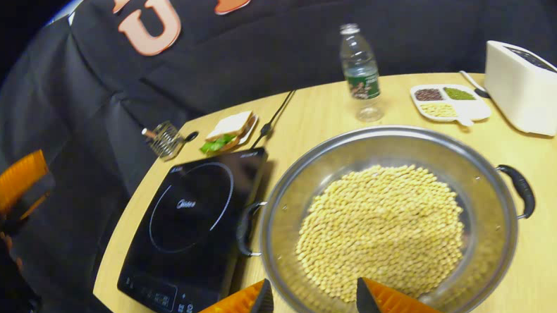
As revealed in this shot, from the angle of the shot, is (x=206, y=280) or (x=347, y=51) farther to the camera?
(x=347, y=51)

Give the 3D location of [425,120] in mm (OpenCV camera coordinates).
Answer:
(281, -89, 369)

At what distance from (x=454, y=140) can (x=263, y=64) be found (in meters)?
0.648

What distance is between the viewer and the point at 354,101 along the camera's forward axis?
1.360ft

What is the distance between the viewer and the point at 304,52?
2.092ft

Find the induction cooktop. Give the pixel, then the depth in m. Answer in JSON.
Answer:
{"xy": [190, 223], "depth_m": 0.335}

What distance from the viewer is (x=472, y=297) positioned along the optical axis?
0.344 feet

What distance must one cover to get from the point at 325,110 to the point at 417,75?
0.305m

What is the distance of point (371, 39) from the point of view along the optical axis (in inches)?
21.42

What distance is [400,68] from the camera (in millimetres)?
584

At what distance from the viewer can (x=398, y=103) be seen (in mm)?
445

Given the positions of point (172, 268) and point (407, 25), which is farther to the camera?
point (407, 25)

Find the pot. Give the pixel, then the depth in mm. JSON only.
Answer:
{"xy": [387, 230], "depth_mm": 235}

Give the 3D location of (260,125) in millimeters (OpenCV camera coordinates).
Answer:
(-48, -93, 585)

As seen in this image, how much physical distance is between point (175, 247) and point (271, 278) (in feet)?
0.655

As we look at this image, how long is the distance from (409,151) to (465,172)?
0.087 metres

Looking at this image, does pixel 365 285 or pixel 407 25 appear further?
pixel 407 25

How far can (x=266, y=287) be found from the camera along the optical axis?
0.382ft

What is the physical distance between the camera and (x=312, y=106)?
562mm
